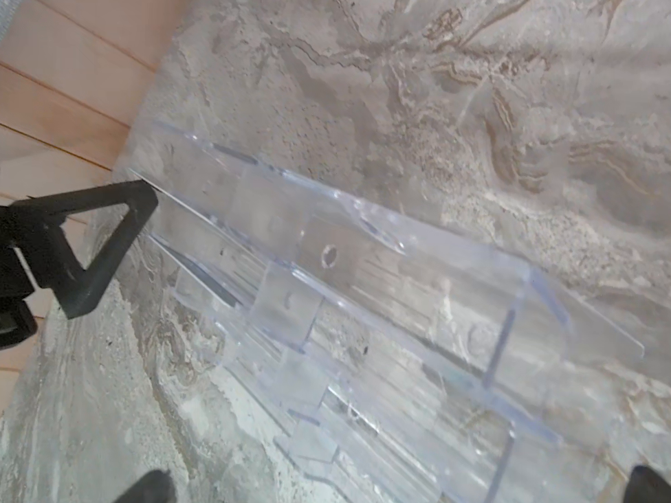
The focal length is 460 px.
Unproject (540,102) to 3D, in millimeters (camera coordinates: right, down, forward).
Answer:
(90, -61, 189)

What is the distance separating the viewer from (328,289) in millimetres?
251

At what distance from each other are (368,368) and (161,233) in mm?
257

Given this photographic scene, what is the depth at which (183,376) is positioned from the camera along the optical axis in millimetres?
327

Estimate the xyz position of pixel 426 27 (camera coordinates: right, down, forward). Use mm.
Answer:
(52, -120, 253)

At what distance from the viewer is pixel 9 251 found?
10.71 inches

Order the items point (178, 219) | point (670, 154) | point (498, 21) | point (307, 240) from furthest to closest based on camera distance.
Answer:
point (178, 219), point (307, 240), point (498, 21), point (670, 154)

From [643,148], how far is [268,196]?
22.4 cm

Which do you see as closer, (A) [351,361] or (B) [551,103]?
(B) [551,103]

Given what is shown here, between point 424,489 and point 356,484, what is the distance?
0.04 meters

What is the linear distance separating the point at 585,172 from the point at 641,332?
2.38 inches

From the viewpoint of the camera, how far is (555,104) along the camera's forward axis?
18.4 cm

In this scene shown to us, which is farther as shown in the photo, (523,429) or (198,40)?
(198,40)

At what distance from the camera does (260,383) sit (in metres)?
0.27

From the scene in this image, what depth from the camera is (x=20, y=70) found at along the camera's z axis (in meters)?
0.53

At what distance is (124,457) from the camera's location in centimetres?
35.1

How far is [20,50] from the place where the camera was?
0.52 m
